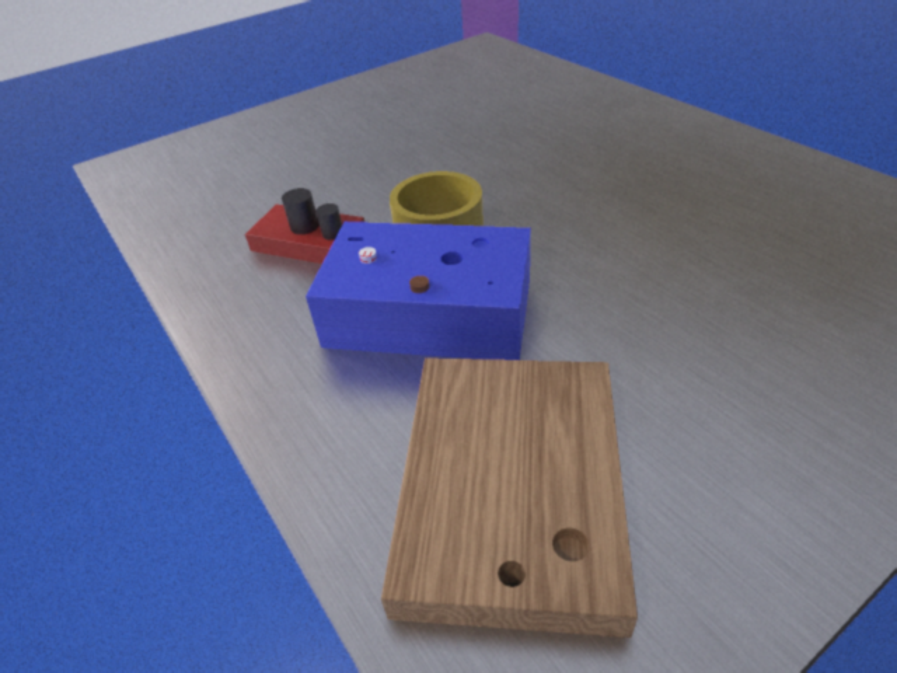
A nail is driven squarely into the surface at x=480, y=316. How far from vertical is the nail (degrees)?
90°
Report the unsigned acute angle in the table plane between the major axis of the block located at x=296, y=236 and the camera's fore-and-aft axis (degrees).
65°
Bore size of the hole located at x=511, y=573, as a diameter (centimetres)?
1.6 cm
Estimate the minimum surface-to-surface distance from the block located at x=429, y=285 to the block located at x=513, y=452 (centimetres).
2.4 cm
